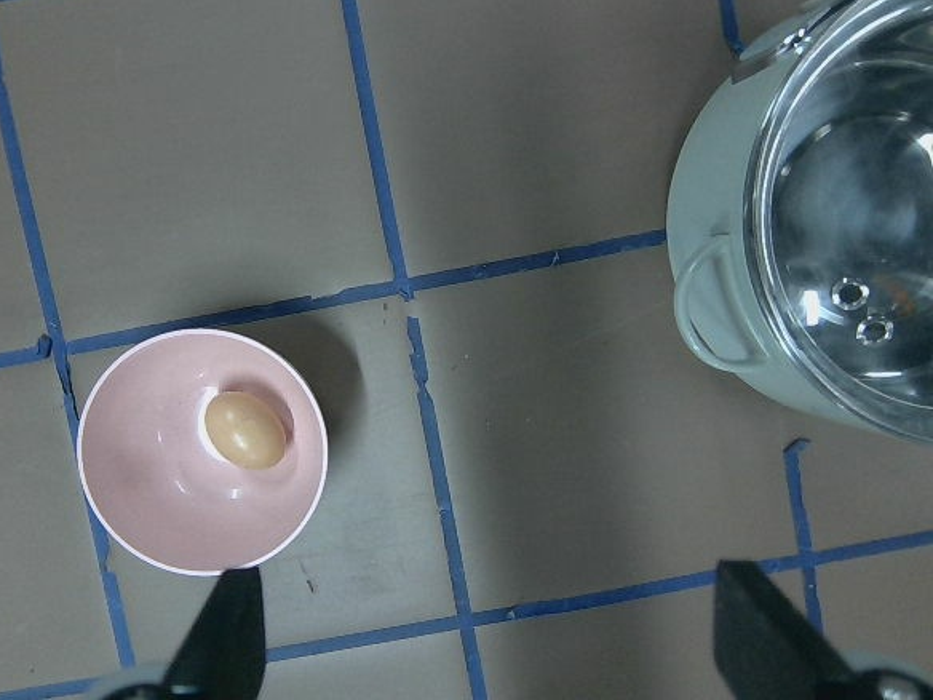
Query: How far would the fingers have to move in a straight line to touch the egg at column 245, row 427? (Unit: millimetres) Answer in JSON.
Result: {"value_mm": 336}
